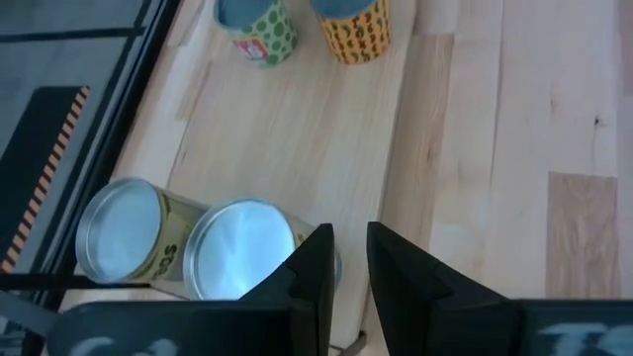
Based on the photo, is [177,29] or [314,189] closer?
[314,189]

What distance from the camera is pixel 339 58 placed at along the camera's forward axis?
307mm

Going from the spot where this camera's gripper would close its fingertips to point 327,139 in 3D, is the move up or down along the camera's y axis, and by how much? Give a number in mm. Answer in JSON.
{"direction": "up", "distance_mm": 56}

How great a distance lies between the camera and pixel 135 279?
194 millimetres

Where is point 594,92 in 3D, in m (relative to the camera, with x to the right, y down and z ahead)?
(0.239, -0.077, 0.275)

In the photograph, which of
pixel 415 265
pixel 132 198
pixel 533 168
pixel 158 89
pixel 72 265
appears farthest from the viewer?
pixel 158 89

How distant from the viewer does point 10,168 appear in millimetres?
1693

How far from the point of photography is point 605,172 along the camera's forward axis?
0.255 metres

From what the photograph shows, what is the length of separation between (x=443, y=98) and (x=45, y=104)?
89.03 inches

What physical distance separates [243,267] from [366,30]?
21.3 cm

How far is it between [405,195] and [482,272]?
0.090m

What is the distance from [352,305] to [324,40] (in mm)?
252

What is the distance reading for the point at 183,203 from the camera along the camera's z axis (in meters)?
0.225

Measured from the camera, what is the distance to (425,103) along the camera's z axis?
32.0 cm

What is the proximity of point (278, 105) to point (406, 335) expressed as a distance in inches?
10.91

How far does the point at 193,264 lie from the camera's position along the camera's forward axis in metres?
0.179

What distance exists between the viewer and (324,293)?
67 mm

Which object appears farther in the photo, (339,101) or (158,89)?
(158,89)

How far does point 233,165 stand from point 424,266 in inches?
10.41

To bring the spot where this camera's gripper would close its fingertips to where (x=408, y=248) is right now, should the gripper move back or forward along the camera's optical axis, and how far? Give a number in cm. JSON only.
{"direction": "back", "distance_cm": 2.6}

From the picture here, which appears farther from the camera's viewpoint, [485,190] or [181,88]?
[181,88]

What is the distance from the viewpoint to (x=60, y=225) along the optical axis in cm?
39.3

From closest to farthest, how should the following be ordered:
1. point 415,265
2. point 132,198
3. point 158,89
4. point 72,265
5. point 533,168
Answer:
point 415,265
point 132,198
point 533,168
point 72,265
point 158,89

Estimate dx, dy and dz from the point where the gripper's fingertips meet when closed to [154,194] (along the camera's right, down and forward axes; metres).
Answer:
(-0.114, -0.011, 0.092)

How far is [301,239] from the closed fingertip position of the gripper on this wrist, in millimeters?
71

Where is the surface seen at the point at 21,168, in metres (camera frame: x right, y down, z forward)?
(-1.567, -0.068, 1.664)

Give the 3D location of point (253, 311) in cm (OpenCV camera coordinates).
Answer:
(-0.7, 1.4, 3.5)
